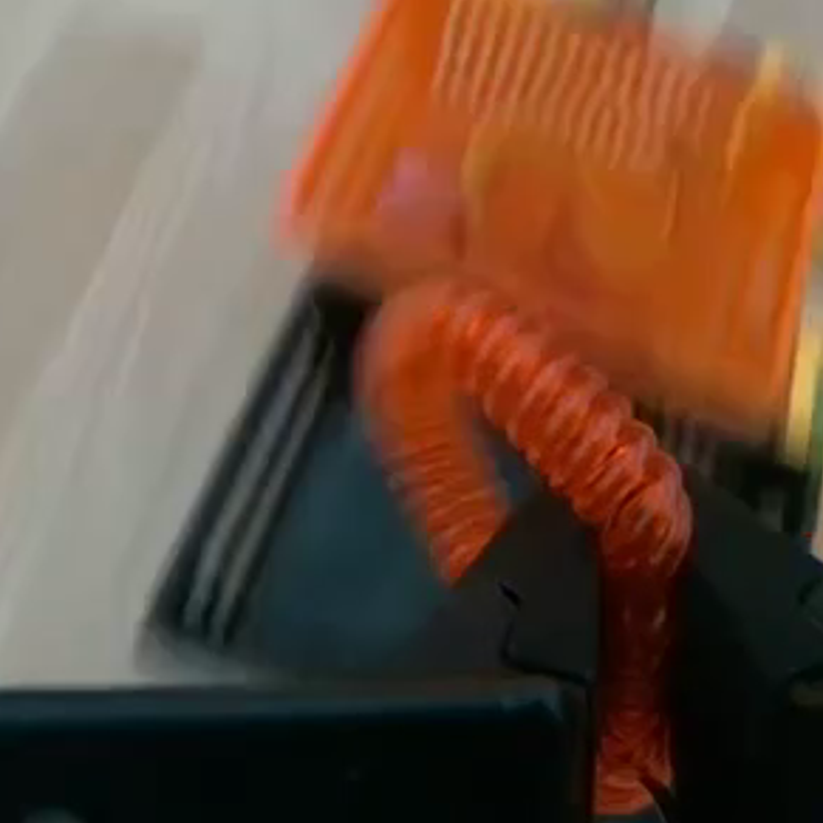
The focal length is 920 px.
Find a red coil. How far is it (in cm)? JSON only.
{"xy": [558, 425], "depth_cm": 8.8}
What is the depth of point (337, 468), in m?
0.28
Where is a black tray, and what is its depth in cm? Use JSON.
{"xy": [301, 586], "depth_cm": 26.9}
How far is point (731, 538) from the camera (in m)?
0.08
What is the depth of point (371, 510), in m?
0.28
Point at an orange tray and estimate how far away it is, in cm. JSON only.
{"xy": [569, 159], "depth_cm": 33.9}
